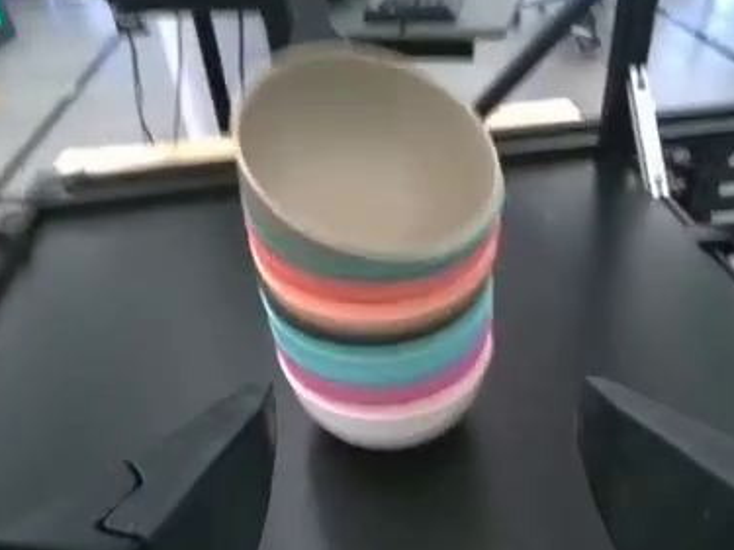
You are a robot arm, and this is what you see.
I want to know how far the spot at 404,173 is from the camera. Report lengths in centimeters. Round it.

The camera is 40 cm from the spot at 404,173.

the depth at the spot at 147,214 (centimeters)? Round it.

Approximately 77 cm.

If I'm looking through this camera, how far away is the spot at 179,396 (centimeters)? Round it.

Maybe 52 cm.

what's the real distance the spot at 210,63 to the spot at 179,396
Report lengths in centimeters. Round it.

Roughly 164 cm.

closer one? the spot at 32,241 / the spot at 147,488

The spot at 147,488 is the nearer one.

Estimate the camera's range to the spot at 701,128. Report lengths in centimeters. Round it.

It's roughly 81 cm from the lens.

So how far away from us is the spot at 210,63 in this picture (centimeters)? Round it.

Close to 195 cm.

